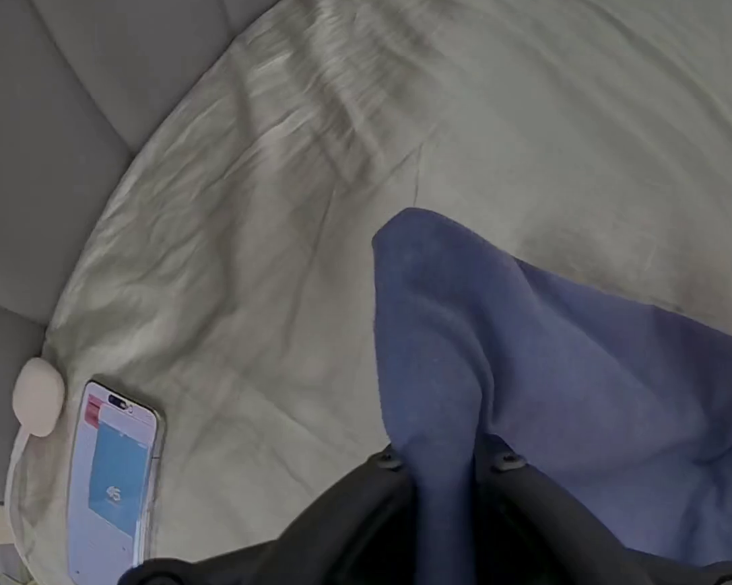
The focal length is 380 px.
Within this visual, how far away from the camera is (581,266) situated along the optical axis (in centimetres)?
20.5

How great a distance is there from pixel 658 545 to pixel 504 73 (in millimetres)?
356

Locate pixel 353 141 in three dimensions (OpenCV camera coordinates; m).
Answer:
(-0.012, -0.107, 0.258)

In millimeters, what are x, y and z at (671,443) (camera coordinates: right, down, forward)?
(161, 88, 152)

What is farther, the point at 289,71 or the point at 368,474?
the point at 289,71

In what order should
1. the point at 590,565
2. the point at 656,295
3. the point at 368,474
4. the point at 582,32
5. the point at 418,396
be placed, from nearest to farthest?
the point at 590,565 → the point at 368,474 → the point at 418,396 → the point at 656,295 → the point at 582,32

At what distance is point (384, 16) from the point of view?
1.040ft

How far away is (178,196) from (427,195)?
0.18 metres

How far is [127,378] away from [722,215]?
44.1cm

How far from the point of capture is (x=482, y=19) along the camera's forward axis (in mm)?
300

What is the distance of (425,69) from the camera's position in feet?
0.91

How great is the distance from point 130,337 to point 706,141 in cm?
47.8

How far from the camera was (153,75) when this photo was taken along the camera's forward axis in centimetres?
27.3

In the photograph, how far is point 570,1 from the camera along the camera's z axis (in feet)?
1.00

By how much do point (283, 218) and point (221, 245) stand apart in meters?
0.04

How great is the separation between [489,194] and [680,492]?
0.723ft

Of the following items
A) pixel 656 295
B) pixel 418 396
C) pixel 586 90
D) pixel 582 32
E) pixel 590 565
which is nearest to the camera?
pixel 590 565

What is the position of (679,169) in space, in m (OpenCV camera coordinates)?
(0.238, -0.096, 0.215)

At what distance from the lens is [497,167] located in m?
0.24

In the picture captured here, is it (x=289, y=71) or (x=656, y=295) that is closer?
(x=656, y=295)

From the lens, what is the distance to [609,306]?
0.513 ft

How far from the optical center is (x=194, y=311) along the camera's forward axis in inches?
9.03

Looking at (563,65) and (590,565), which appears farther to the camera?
(563,65)
